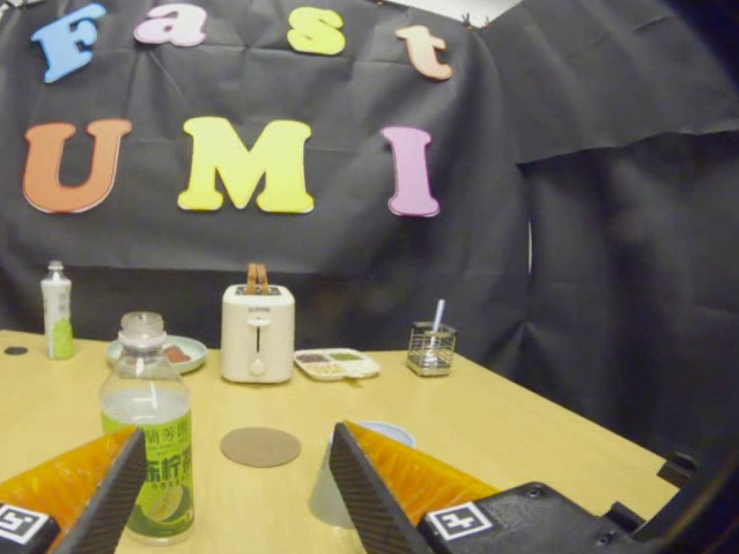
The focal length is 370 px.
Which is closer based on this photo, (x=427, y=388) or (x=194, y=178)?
(x=427, y=388)

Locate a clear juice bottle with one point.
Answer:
(150, 426)

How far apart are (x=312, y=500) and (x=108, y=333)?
0.750 metres

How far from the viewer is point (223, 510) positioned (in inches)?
9.67

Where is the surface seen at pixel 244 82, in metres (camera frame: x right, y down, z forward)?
(-0.299, -0.634, 0.874)

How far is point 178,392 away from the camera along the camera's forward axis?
0.194 metres

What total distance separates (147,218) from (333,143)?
21.41 inches

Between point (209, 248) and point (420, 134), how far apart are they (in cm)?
71.7

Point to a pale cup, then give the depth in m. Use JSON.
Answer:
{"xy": [327, 500], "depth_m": 0.258}

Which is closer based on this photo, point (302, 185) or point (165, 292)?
point (165, 292)

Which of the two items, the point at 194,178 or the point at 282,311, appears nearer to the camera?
the point at 282,311

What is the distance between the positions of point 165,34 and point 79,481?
1.258m

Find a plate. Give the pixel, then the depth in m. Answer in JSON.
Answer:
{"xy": [182, 353], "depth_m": 0.648}

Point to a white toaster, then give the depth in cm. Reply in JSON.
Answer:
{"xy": [258, 332], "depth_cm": 56.8}

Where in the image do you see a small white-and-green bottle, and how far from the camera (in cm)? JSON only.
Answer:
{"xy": [57, 311], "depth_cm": 50.4}

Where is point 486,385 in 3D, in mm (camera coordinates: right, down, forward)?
(242, 229, 671)

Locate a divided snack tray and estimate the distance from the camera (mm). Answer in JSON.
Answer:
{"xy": [338, 363], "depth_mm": 702}

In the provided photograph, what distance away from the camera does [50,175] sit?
66.2 cm

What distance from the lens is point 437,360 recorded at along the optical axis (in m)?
0.718

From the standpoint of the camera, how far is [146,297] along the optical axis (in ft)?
2.521

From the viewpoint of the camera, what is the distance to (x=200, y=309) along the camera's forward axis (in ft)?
2.687

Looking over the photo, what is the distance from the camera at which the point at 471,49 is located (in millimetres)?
1152

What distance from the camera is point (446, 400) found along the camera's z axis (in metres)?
0.592
